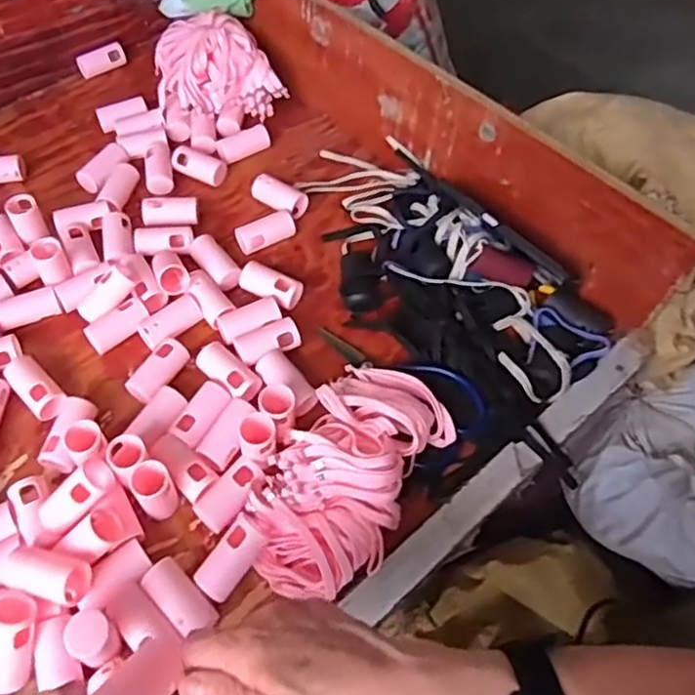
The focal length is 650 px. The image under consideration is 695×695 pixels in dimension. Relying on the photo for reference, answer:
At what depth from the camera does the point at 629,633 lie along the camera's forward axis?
1.134 metres

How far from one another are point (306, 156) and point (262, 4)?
0.209m

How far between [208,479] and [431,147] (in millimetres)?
438

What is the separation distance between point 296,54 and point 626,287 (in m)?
0.496

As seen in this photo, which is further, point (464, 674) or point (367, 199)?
point (367, 199)

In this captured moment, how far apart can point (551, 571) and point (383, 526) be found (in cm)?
70.6

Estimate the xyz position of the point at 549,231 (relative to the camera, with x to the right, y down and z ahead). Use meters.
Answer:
(0.204, -0.122, 0.689)

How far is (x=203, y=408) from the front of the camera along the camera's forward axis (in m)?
0.599

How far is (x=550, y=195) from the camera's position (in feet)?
2.138

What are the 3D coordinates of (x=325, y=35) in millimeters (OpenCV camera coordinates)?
(-28, -378, 759)

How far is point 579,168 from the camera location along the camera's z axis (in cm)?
60.4

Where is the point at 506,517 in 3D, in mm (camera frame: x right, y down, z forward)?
(273, 295, 1221)

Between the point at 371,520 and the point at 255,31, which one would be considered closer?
the point at 371,520

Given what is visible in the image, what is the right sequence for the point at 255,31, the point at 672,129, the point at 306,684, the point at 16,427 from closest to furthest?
the point at 306,684 < the point at 16,427 < the point at 672,129 < the point at 255,31

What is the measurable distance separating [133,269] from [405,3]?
0.570m

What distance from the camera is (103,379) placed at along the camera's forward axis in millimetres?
635

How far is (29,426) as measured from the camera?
606 millimetres

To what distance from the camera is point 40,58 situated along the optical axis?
82.8 centimetres

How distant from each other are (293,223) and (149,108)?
0.277m

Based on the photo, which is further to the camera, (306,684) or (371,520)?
(371,520)

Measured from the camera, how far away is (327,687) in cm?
35.4

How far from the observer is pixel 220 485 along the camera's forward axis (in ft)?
1.859

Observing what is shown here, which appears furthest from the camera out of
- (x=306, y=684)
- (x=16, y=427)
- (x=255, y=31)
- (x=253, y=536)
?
(x=255, y=31)
